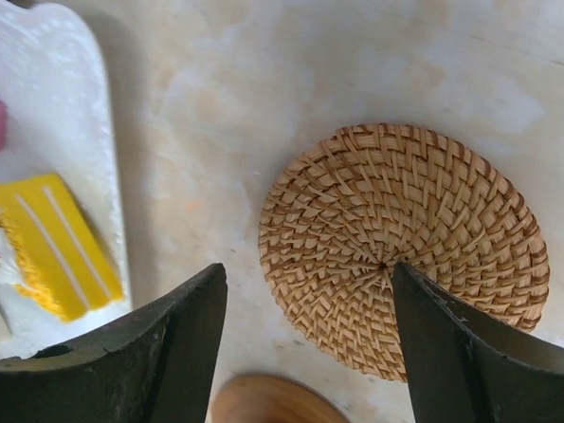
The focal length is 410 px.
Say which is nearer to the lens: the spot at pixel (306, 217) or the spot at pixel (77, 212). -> The spot at pixel (306, 217)
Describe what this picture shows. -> A round woven mat lies on a pale mottled surface between two dark gripper fingers, with part of a white tray holding a yellow item on the left and a brown rounded object at the bottom edge.
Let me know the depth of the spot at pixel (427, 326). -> Approximately 10.4 cm
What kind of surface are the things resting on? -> They are on a pale, marble-like surface with beige and grey mottling.
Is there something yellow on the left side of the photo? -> Yes, there is.
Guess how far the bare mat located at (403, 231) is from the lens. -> Approximately 13.9 cm
